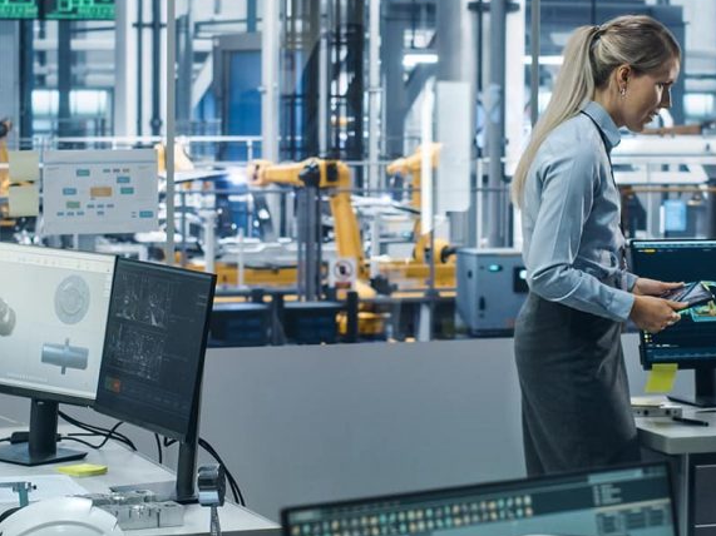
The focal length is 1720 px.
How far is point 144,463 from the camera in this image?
136 inches

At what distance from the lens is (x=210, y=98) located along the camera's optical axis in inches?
624

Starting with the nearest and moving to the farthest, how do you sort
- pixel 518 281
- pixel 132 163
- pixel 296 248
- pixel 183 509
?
pixel 183 509 < pixel 132 163 < pixel 518 281 < pixel 296 248

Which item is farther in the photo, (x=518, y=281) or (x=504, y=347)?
(x=518, y=281)

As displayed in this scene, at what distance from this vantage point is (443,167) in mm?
8956

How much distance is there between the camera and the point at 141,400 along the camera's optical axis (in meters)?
3.11

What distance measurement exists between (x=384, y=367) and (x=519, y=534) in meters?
3.53

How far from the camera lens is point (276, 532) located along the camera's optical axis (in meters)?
2.79

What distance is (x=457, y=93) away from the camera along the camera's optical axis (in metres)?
9.14

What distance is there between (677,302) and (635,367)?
5.34ft

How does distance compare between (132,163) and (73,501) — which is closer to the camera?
(73,501)

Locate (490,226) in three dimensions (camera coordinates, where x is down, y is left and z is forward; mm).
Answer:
(-206, -651, 8411)

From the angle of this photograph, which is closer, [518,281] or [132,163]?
[132,163]

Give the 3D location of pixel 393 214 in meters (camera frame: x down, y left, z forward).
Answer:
(-0.30, -0.20, 9.57)

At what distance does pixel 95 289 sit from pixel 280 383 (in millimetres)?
1801

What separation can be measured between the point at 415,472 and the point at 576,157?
79.6 inches

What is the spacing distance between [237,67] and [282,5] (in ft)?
18.1

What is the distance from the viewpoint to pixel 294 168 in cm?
941

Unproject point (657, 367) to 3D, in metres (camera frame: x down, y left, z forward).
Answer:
(0.23, -0.70, 3.99)

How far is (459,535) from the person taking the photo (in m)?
1.55

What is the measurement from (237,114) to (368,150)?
4904 mm

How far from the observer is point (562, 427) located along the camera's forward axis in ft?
11.0

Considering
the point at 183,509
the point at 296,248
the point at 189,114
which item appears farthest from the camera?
the point at 189,114
